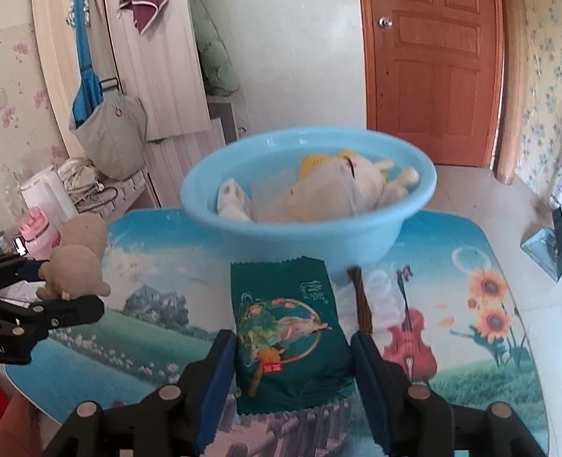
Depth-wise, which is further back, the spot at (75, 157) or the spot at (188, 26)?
the spot at (75, 157)
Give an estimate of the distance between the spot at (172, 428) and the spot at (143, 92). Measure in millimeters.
1110 millimeters
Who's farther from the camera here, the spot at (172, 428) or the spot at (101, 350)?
the spot at (101, 350)
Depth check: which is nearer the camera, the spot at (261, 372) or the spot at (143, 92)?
the spot at (261, 372)
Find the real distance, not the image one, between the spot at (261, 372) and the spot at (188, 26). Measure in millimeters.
995 millimeters
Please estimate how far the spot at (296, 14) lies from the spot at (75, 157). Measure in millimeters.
1273 millimeters
